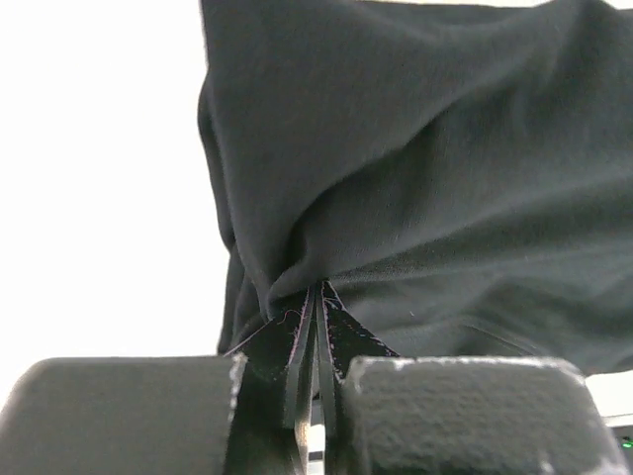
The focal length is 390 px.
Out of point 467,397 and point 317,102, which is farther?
point 317,102

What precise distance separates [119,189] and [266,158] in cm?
5.0

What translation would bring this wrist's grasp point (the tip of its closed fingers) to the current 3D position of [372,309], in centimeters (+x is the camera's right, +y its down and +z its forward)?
(2.8, 1.2, 2.7)

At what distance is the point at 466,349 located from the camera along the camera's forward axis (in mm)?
207

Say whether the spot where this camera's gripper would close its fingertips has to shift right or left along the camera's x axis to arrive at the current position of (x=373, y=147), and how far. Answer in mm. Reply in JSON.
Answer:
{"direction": "right", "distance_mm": 22}

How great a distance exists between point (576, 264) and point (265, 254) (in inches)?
5.77

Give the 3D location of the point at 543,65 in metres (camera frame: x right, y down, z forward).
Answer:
(0.077, -0.060, 0.128)

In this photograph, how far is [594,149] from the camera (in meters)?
0.146

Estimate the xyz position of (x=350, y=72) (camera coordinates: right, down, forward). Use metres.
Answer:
(0.011, -0.052, 0.119)

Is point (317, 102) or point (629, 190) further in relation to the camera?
point (629, 190)

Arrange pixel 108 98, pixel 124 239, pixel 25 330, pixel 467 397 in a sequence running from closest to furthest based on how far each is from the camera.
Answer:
pixel 467 397, pixel 108 98, pixel 124 239, pixel 25 330

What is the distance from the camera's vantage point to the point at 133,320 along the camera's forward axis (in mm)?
178

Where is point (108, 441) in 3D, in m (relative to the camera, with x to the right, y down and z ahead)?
(-0.016, 0.015, 0.031)

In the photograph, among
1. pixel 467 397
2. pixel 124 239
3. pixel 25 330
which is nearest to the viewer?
pixel 467 397

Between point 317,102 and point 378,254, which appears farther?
point 378,254

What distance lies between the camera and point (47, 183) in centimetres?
12.3

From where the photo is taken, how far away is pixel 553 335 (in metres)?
0.214

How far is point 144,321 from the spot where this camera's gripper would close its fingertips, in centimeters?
8.3

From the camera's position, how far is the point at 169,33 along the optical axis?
0.334ft

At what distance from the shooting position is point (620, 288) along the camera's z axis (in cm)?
20.1

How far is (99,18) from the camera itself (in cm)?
9.7

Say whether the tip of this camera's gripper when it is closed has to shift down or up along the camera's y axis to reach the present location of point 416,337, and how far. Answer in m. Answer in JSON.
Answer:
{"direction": "down", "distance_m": 0.030}

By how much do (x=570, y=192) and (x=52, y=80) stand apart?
18.3 centimetres

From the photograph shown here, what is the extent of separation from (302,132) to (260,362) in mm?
79

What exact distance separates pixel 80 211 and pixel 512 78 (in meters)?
0.152

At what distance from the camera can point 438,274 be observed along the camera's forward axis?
0.169m

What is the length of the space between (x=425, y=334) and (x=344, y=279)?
6.8 cm
